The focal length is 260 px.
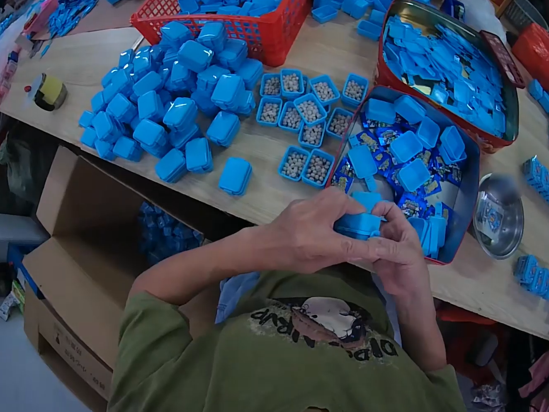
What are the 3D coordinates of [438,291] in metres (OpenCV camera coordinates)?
(0.304, 0.154, 0.380)

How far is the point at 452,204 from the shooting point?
1.322 feet

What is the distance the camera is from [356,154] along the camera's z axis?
426 mm

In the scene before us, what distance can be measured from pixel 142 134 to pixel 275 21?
30.5 cm

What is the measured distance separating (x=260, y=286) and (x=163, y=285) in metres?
0.18

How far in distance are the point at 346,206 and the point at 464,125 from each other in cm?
35.1

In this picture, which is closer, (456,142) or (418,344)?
(418,344)

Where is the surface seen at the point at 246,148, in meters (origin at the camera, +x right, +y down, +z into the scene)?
(-0.051, -0.105, 0.456)

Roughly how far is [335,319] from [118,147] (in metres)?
0.51

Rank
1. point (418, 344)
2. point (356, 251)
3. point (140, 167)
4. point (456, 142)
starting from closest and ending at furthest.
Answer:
point (356, 251), point (418, 344), point (456, 142), point (140, 167)

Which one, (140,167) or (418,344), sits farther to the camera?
(140,167)

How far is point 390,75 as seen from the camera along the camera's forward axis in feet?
1.25

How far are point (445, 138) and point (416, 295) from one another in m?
0.30

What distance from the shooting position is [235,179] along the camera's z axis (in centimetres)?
40.9

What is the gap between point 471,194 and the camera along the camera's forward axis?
1.197 feet

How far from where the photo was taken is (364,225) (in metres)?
0.25

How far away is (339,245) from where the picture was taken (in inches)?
8.96

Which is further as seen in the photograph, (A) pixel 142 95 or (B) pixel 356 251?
(A) pixel 142 95

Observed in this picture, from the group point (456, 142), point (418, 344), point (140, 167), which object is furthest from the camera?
point (140, 167)

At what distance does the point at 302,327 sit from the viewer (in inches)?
10.78

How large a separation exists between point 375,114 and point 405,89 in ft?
0.26

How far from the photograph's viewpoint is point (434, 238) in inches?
14.14

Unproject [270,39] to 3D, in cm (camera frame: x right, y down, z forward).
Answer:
(-0.6, -30.2, 38.9)
